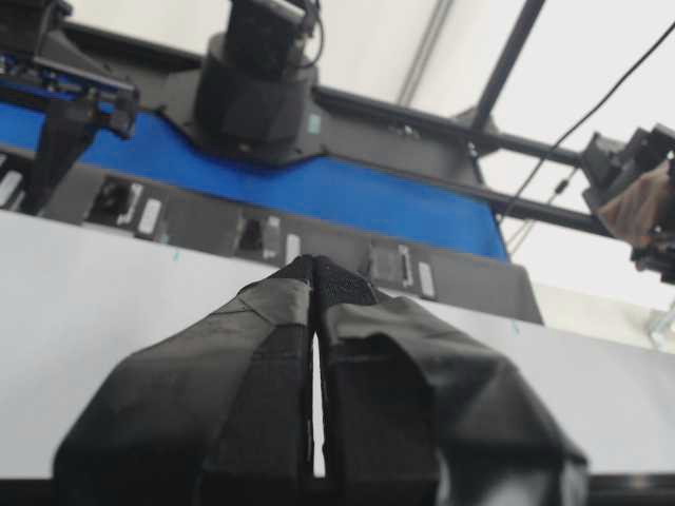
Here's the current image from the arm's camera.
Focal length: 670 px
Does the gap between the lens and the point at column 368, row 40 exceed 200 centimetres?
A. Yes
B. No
B. No

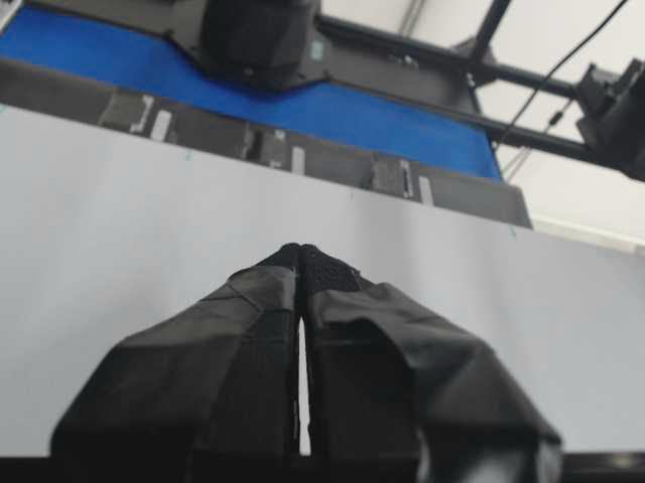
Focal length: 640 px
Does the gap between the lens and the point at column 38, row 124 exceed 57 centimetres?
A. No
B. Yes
A. No

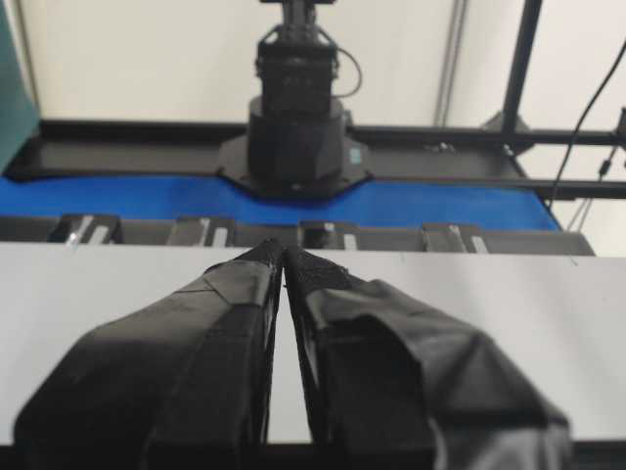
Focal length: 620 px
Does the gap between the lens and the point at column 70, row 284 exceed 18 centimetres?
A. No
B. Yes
B. Yes

